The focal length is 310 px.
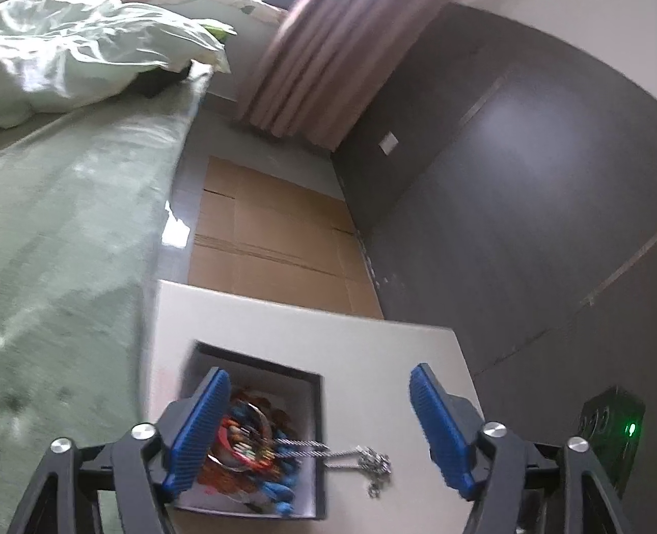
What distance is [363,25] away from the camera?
109.5 centimetres

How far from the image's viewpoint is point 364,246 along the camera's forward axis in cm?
132.7

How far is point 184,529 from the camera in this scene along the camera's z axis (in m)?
0.145

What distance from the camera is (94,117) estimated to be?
1.129ft

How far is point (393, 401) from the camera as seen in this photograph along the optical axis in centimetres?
33.4

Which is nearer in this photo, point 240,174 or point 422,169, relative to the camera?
point 422,169

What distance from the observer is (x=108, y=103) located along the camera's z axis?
0.379 meters

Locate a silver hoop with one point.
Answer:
(250, 439)

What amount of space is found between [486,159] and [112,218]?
98.8 cm

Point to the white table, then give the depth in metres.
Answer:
(301, 335), 0.326 metres

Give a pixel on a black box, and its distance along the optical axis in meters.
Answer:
[320, 489], 0.175 meters

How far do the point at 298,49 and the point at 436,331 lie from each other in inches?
51.50

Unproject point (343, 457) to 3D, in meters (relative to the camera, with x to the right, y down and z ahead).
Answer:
(0.015, 0.179, 0.257)

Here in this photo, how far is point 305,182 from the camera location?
143.8cm

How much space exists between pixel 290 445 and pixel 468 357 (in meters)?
0.745

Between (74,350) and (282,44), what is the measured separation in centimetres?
141.9

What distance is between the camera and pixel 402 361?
383mm

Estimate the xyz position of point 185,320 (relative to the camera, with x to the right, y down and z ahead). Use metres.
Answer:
(-0.130, 0.048, 0.260)

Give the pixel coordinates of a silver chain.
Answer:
(362,459)

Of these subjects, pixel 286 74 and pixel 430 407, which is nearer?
pixel 430 407

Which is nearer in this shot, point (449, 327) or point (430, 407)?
point (430, 407)

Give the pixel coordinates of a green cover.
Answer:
(16, 268)

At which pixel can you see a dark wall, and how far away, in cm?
(550,192), 66.8 cm
